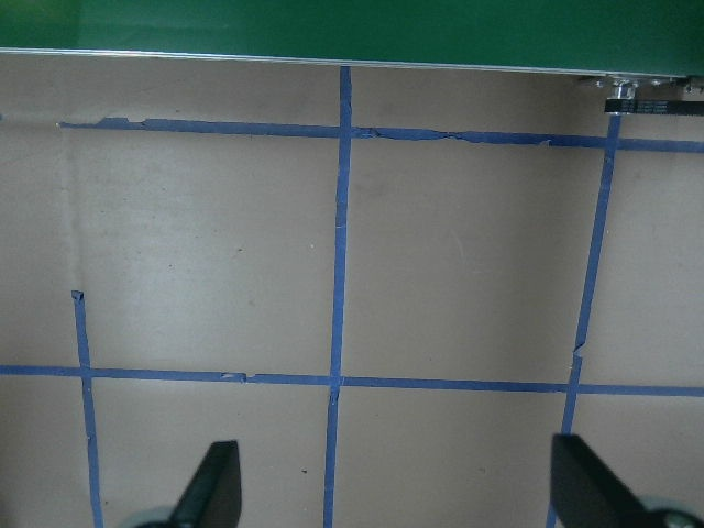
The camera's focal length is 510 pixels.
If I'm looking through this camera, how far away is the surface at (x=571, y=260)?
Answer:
roughly 47.9 cm
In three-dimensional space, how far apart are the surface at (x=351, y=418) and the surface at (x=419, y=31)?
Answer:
roughly 36.1 cm
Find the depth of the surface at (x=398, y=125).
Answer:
roughly 44.8 cm
